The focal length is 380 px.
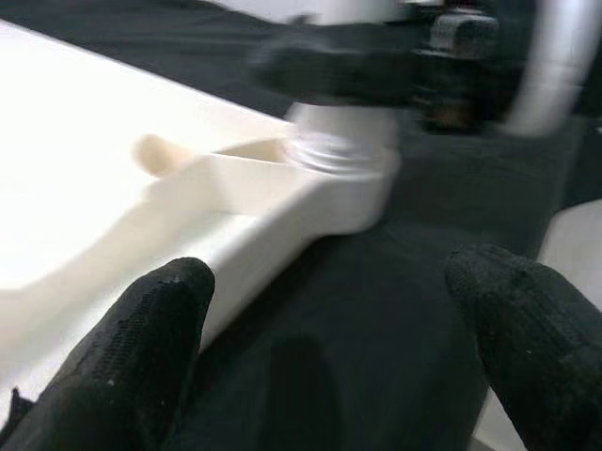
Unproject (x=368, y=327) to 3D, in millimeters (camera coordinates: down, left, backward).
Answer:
(44, -27, -162)

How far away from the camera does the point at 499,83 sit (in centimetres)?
12.9

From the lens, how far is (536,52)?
0.12m

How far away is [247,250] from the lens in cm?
14.7

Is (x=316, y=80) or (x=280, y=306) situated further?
(x=280, y=306)

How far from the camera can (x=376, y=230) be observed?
0.21m

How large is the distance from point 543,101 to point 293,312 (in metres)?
0.12

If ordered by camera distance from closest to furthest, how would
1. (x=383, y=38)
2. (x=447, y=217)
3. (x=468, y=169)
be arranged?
(x=383, y=38), (x=447, y=217), (x=468, y=169)

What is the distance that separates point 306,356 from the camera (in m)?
0.15

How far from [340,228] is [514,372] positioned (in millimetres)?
127

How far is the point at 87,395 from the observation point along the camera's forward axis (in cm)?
5.6

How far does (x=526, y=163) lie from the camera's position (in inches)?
10.95

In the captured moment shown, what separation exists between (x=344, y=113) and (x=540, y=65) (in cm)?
6.8

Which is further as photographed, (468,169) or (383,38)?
(468,169)

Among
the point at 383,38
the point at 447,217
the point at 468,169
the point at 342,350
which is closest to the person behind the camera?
the point at 383,38

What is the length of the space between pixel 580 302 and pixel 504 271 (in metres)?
0.01

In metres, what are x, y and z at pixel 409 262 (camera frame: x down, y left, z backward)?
(0.020, -0.053, -0.193)

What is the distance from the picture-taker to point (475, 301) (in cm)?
8.4

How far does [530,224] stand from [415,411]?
0.478 feet

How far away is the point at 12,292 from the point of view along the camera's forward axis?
0.14 meters

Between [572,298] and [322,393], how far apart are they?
0.10 meters

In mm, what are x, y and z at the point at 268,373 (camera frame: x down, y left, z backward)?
(56, 14, -143)
